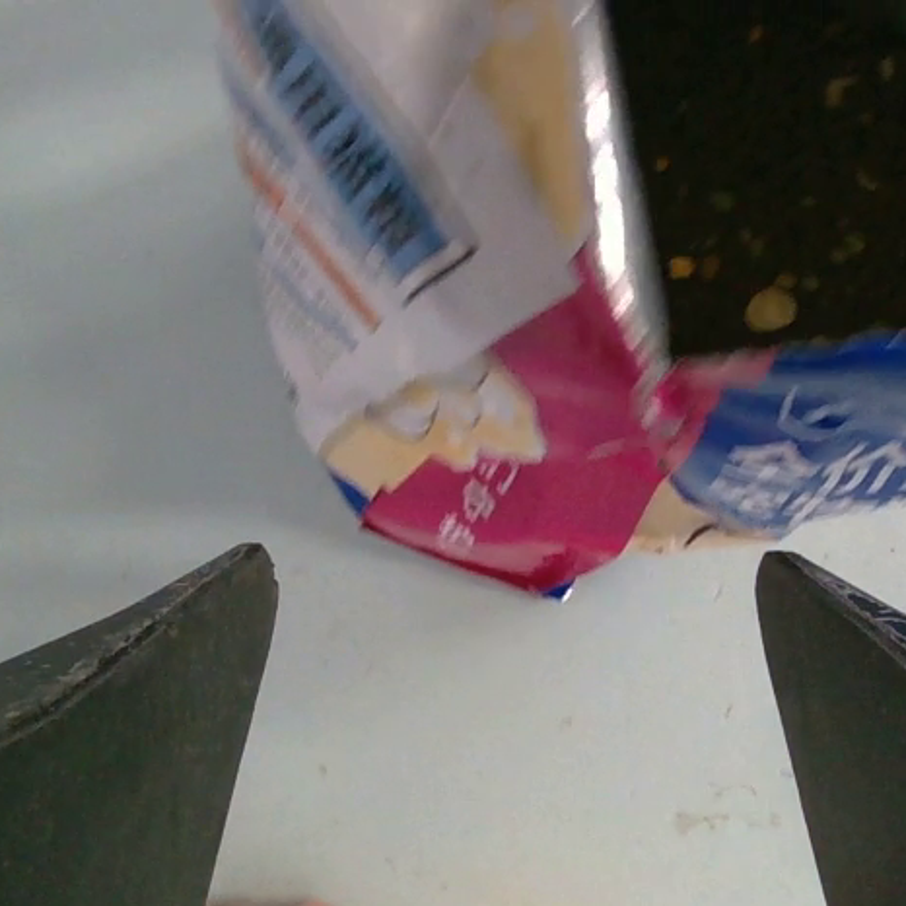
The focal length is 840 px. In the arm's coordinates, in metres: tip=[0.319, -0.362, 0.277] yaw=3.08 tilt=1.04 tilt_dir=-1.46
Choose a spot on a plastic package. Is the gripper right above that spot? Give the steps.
Plastic package: pixel (537, 452)
Spot straight below the gripper: (676, 575)
Error right in the image ~ -0.006 m
Error up in the image ~ 0.028 m
Image right, in the arm's axes = (cos(yaw), sin(yaw)) = (cos(3.08), sin(3.08)) = (-0.998, 0.062)
Image up, in the arm's axes = (-sin(yaw), cos(yaw)) = (-0.062, -0.998)
Move = error right * image right + error up * image up = -0.006 * (-0.998, 0.062) + 0.028 * (-0.062, -0.998) = (0.004, -0.028) m
Goal = tip + move = (0.319, -0.362) + (0.004, -0.028) = (0.323, -0.390) m
Distance to move = sqrt(0.004**2 + (-0.028)**2) = 0.028 m
Lined up (within 0.02 m)? 0.028 >= 0.02, so no
